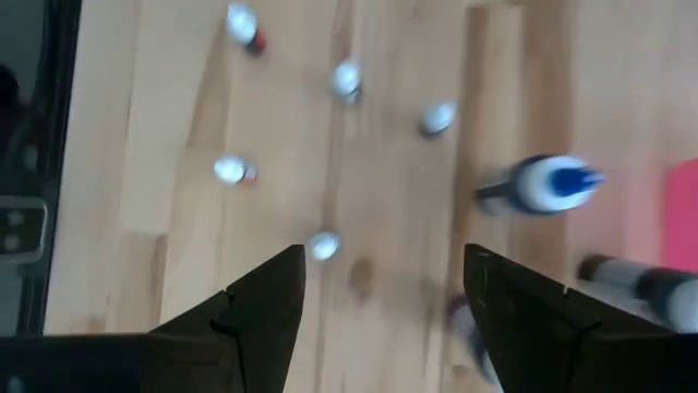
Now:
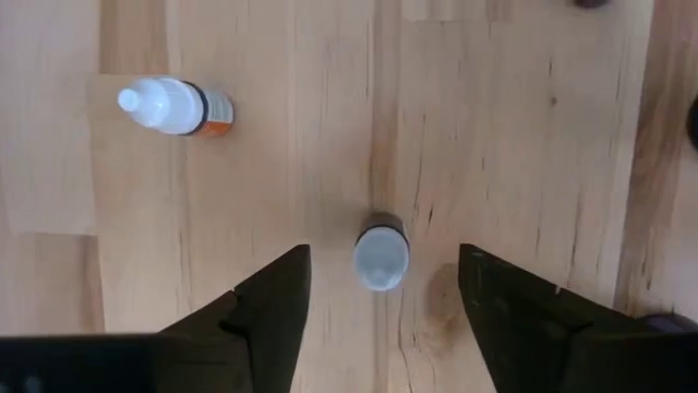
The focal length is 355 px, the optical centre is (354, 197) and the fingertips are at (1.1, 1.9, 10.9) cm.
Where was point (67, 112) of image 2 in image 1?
[165, 165]
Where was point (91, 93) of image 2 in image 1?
[180, 156]
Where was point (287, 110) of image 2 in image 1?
[284, 175]
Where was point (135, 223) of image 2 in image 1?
[193, 228]
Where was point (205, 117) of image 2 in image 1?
[244, 175]
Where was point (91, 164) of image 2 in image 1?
[173, 194]
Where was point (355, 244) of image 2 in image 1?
[312, 238]
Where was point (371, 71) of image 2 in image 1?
[327, 160]
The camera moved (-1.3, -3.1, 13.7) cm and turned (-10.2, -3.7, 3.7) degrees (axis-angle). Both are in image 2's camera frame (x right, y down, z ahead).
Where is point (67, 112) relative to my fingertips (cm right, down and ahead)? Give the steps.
Same point in image 1: (165, 165)
Lens distortion: small
With the camera's turn undone = (165, 165) rotated by (10.2, 3.7, -3.7) degrees = (185, 113)
Shift in x = 185 - 67 = 118 px
Pixels from centre = 185 - 354 = -169 px
Depth = (focal length * move right - pixels from centre * move ahead) / shift = (355 * (-1.3) - (-169) * 13.7) / 118 = (-461.5 - (-2315.3)) / 118 = 1853.8 / 118 = 15.7 cm
Right of the camera ~ -12.9 cm
Down from the camera ~ -3.8 cm
Offset = (right, down, depth) - fingertips = (-12.9, -3.8, 15.7) - (1.1, 1.9, 10.9) = (-14.0, -5.7, 4.8) cm
Between the fingers? no
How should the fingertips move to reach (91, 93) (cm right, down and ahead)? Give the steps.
Same point in image 1: (180, 156)
Lens distortion: small
With the camera's turn undone = (180, 156) rotated by (10.2, 3.7, -3.7) degrees = (198, 103)
Shift in x = 198 - 91 = 107 px
Pixels from centre = 198 - 354 = -156 px
Depth = (focal length * move right - pixels from centre * move ahead) / shift = (355 * (-1.3) - (-156) * 13.7) / 107 = (-461.5 - (-2137.2)) / 107 = 1675.7 / 107 = 15.7 cm
Right of the camera ~ -11.8 cm
Down from the camera ~ -4.7 cm
Offset = (right, down, depth) - fingertips = (-11.8, -4.7, 15.7) - (1.1, 1.9, 10.9) = (-12.9, -6.6, 4.8) cm
Between the fingers? no
